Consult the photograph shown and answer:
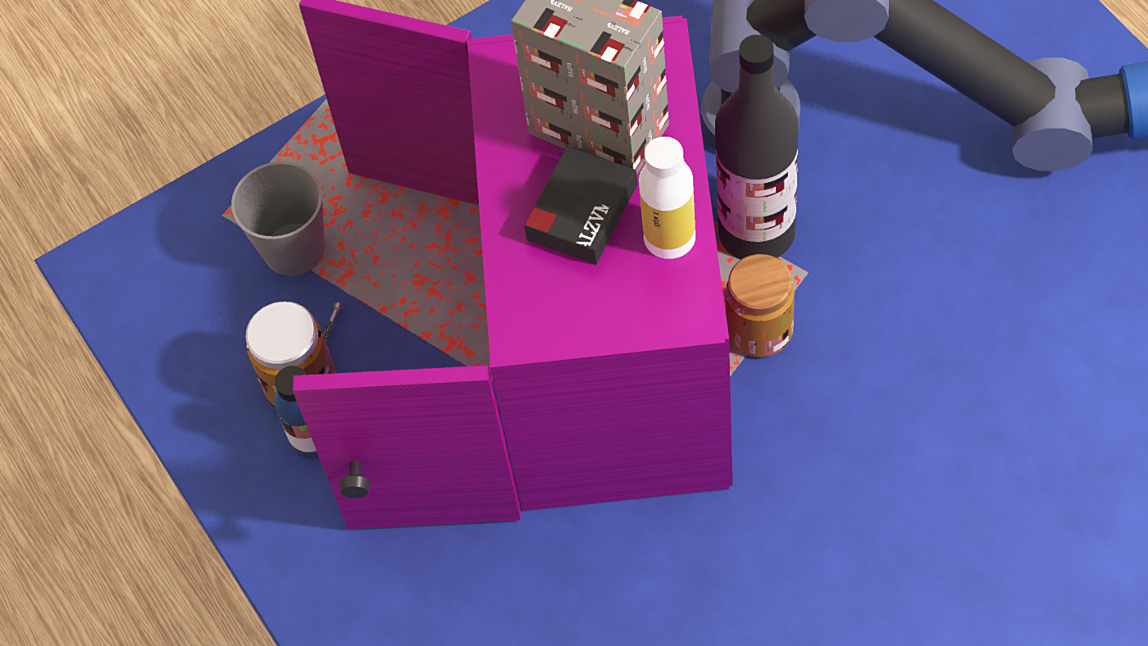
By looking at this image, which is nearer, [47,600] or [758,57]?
[758,57]

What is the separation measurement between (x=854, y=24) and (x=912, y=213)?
242 mm

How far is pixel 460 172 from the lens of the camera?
2179mm

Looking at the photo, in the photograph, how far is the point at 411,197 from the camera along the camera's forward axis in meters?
2.237

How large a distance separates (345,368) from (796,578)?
0.482 metres

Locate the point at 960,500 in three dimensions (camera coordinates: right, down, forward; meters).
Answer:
(0.354, 0.163, 2.036)

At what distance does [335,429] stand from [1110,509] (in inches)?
27.86

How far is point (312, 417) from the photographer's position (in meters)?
1.861

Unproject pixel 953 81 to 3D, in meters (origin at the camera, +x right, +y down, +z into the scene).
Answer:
(0.357, -0.227, 2.092)

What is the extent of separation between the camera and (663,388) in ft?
6.135

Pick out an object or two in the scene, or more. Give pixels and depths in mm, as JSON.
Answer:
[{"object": "bottle", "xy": [756, 159], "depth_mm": 2011}, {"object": "jar", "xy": [285, 343], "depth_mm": 2045}]

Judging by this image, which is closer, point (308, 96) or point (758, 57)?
point (758, 57)

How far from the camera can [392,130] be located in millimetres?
2151

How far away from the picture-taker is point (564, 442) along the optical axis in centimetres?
194.4

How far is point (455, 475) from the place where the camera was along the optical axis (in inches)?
77.42

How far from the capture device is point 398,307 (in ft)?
7.141

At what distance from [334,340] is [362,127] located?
0.686 ft

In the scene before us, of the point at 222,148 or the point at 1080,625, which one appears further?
the point at 222,148
